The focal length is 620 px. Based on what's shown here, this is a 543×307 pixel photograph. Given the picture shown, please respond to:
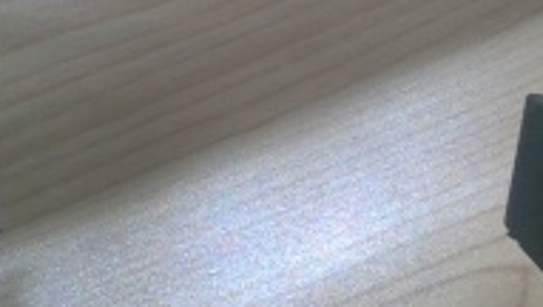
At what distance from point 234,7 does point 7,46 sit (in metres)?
0.060

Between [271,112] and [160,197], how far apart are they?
0.115 feet

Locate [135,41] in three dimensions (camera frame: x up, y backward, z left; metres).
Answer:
(0.028, -0.150, 0.034)

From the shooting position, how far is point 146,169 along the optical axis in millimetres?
131

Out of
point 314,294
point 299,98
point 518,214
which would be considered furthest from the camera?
point 299,98

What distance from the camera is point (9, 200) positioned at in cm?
12.0

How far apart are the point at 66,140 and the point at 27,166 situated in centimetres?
1.0

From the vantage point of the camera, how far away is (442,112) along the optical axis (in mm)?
158

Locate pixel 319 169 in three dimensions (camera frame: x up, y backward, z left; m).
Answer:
(-0.003, -0.140, -0.010)

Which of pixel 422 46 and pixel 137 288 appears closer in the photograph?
pixel 137 288

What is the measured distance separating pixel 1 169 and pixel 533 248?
9.8 centimetres

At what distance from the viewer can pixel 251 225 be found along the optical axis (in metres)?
0.129

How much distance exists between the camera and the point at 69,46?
0.473 feet

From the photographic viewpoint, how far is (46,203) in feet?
0.397

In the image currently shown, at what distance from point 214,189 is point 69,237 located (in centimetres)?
3.1

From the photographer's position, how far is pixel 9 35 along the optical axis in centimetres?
14.2

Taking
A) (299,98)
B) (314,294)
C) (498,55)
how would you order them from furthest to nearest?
(498,55) → (299,98) → (314,294)

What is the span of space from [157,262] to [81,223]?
17 mm

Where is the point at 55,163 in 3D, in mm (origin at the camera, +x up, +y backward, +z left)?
(-2, -126, 46)

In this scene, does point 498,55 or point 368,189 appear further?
point 498,55

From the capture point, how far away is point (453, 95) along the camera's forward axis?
0.162 meters

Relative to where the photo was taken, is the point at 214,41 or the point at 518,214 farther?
the point at 214,41

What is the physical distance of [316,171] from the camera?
0.140m
